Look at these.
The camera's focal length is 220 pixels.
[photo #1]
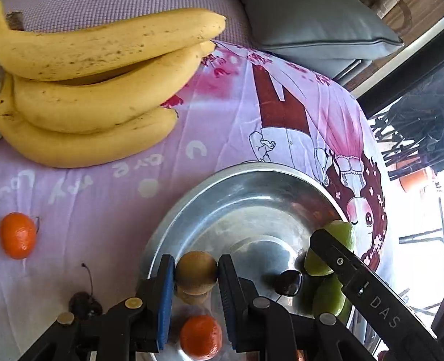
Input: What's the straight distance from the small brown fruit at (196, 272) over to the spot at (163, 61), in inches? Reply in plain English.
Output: It comes to 6 inches.
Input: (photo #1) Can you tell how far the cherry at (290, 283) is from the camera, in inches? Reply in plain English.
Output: 7 inches, roughly.
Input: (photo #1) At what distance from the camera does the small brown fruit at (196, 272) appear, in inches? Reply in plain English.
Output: It's 5 inches away.
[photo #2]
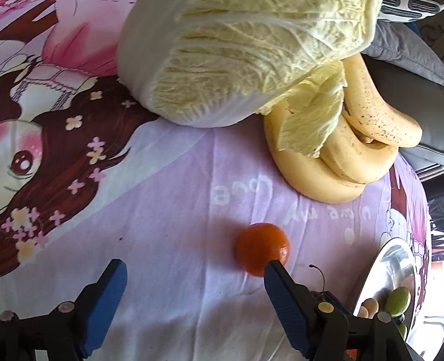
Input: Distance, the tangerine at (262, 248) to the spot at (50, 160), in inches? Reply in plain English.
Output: About 6 inches apart.
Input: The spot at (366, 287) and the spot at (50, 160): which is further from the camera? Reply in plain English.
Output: That's the spot at (366, 287).
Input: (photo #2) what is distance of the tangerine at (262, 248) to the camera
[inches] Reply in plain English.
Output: Roughly 5 inches.
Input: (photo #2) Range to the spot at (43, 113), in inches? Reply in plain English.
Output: I'd estimate 5 inches.
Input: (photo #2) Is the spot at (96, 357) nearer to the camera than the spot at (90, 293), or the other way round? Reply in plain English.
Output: Pretty sure it's the spot at (90, 293).
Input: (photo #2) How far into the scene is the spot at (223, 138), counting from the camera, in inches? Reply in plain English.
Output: Approximately 7 inches.
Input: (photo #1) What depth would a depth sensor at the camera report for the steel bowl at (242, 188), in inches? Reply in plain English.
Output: The depth is 8 inches.
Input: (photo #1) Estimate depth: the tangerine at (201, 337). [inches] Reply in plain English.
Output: 5 inches or so.
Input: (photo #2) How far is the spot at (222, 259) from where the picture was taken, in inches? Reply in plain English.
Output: It's about 6 inches away.
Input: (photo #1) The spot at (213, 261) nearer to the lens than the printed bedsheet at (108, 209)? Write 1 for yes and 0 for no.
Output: 1
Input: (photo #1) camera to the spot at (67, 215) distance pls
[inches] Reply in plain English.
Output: That's 6 inches.
